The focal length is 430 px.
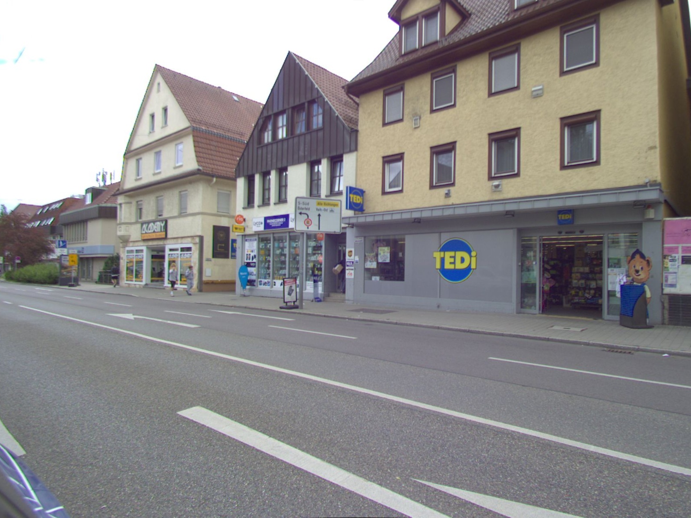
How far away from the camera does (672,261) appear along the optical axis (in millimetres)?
10348

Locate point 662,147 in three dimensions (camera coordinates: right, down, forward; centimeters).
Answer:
(829, -284, 1096)

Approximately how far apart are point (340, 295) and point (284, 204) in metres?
5.37

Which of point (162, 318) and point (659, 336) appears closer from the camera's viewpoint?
point (659, 336)

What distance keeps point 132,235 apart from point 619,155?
106ft

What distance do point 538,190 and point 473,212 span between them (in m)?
1.98

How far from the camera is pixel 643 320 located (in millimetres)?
10112

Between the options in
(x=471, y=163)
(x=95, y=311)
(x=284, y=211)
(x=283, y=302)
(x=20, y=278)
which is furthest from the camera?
(x=20, y=278)

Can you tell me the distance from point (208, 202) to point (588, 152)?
21308mm

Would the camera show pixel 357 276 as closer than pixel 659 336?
No

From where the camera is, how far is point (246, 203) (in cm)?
2353

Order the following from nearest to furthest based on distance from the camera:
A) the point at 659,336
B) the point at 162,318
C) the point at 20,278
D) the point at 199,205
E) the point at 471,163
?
the point at 659,336, the point at 162,318, the point at 471,163, the point at 199,205, the point at 20,278

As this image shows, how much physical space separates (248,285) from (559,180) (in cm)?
1604

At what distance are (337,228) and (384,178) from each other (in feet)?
9.47

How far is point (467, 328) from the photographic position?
10764 millimetres

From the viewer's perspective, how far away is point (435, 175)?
50.4 ft

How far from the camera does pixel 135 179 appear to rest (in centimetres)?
3343

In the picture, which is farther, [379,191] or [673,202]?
[379,191]

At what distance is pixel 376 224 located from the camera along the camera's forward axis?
16.6m

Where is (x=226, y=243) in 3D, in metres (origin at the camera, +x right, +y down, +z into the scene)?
(-7.53, -0.96, 27.60)

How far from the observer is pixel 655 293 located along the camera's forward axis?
10.2 metres

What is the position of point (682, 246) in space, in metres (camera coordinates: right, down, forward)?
(8.29, -0.31, 10.31)

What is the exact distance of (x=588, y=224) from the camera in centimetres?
1172
